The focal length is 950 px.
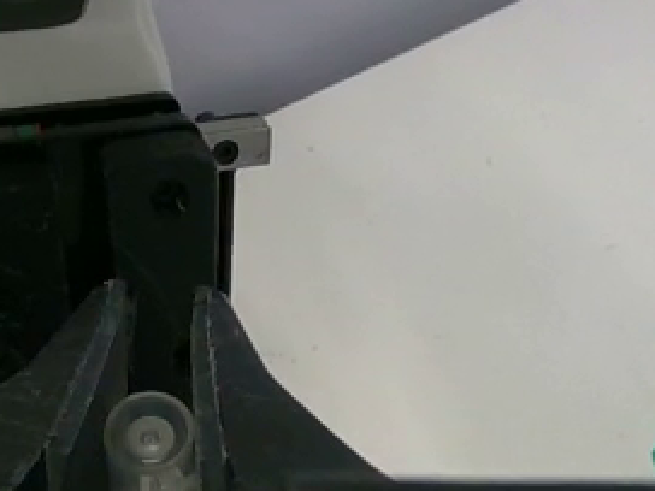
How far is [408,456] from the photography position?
0.514 metres

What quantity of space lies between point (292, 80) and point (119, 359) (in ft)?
2.402

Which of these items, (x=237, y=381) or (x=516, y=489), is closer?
(x=516, y=489)

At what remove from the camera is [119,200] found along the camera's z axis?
17.2 centimetres

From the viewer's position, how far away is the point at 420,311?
0.585m

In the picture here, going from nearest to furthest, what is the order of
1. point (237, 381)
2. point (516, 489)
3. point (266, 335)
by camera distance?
point (516, 489)
point (237, 381)
point (266, 335)

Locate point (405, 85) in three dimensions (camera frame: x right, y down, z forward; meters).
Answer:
(0.060, -0.128, 0.763)

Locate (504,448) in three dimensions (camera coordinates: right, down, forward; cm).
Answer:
(8.8, 10.2, 50.1)

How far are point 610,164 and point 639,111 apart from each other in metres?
0.053

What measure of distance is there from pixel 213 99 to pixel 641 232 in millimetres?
394

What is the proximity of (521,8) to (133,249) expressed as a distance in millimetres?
673

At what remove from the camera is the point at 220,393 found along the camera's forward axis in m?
0.100

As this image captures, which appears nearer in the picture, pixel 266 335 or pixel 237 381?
pixel 237 381

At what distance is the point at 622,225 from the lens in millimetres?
585

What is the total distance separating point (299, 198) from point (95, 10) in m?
0.526

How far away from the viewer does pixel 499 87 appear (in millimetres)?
721

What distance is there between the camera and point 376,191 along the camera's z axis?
0.679 meters

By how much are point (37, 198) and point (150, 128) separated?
1.04 inches

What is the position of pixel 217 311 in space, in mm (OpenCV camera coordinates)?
(-15, 9, 130)

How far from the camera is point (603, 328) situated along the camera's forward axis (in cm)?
53.6

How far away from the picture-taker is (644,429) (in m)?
0.486

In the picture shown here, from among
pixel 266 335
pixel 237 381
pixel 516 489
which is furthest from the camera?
pixel 266 335
